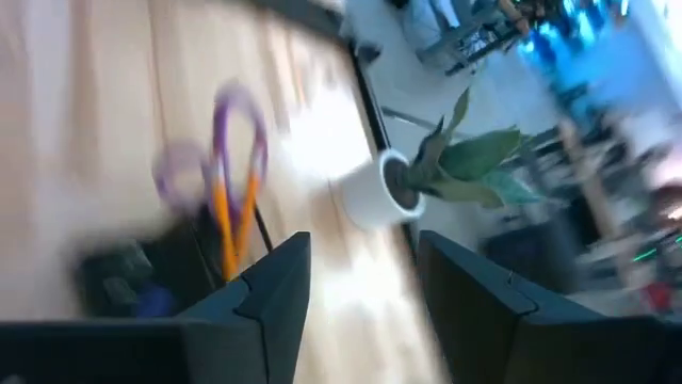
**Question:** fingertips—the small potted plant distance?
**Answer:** 32 cm

